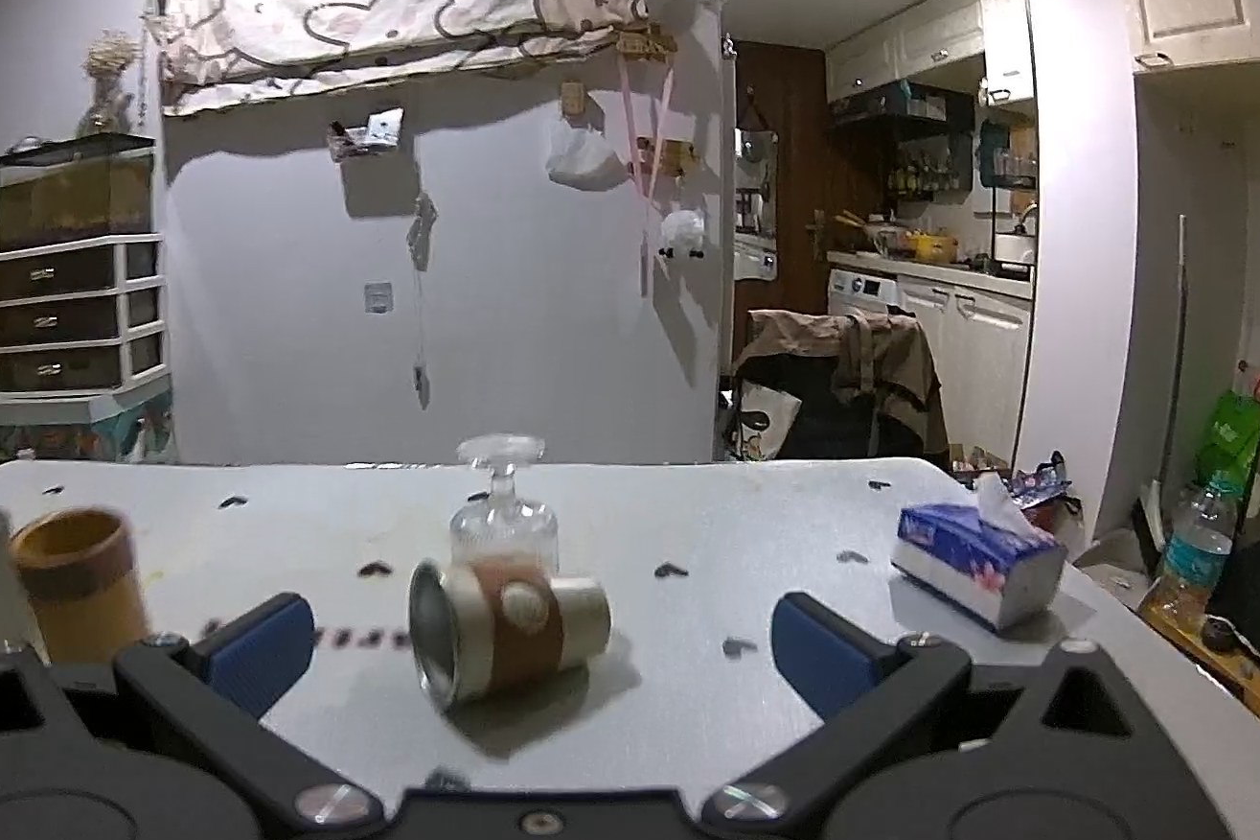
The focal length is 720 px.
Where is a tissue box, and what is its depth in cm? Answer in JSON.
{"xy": [998, 576], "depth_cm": 41.8}
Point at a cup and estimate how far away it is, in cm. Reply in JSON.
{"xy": [492, 624], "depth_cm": 37.1}
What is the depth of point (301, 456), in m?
1.42
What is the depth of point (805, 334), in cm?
132.5
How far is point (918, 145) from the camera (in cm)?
294.3
